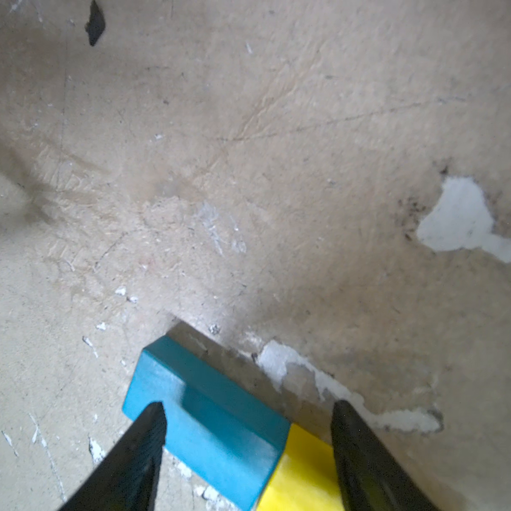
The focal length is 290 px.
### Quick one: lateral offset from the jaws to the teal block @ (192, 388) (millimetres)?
Left 19 mm

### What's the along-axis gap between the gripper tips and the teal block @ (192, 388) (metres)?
0.009 m

